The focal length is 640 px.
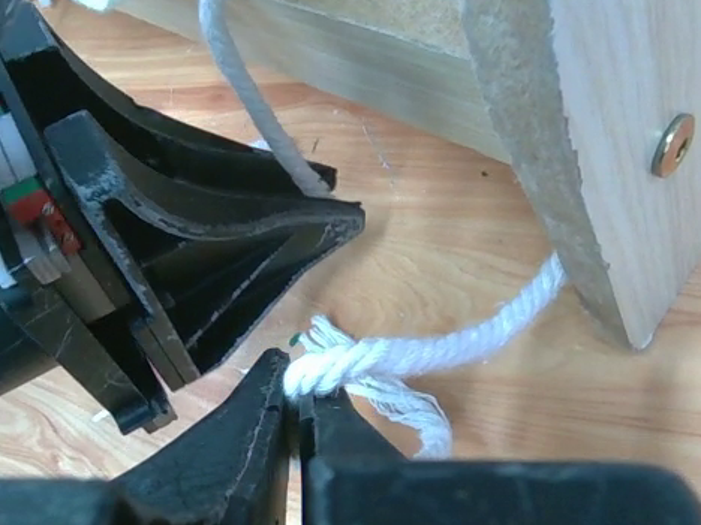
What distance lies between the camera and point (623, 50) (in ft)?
0.283

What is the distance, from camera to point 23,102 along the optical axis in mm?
136

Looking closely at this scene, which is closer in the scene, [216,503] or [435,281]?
[216,503]

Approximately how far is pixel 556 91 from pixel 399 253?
0.567 feet

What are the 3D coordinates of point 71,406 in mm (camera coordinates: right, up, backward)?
(-134, -69, -299)

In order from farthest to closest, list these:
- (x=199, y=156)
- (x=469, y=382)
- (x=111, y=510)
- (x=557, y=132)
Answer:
(x=469, y=382) > (x=199, y=156) > (x=557, y=132) > (x=111, y=510)

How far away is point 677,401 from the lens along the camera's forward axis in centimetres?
19.2

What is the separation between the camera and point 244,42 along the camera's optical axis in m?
0.178

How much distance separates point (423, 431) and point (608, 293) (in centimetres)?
9.5

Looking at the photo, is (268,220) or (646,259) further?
(268,220)

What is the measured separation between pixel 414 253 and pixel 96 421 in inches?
6.57

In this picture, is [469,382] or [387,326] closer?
[469,382]

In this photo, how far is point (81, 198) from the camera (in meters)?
0.125

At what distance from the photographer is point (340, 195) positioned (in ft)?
0.888

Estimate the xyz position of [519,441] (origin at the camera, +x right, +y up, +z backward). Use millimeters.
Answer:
(54, -58, -208)

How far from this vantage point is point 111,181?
129 mm

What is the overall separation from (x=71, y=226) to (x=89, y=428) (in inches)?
7.69

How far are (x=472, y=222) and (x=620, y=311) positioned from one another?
0.306 ft

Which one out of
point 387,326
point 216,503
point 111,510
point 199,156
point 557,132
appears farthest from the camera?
point 387,326

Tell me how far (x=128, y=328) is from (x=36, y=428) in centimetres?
18.5

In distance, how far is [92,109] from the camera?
0.156m

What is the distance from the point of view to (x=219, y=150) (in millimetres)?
192

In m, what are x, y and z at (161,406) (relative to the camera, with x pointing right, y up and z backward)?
(-0.055, -0.042, -0.182)
